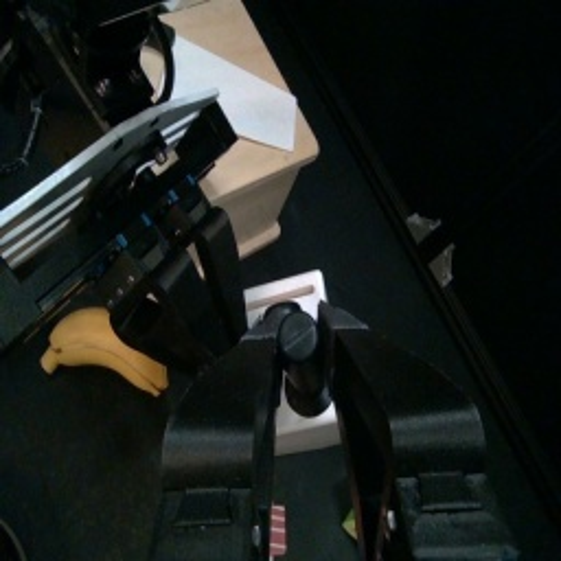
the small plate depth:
not in the image
3D distance between point column 358, row 290 and point column 207, row 79:
21.2 cm
point column 329, row 520 depth:
27.7 cm
